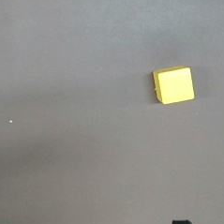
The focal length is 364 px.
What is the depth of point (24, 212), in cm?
62.6
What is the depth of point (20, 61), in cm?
59.0
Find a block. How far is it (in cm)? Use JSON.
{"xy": [173, 85], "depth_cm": 54.5}
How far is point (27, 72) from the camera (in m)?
0.592
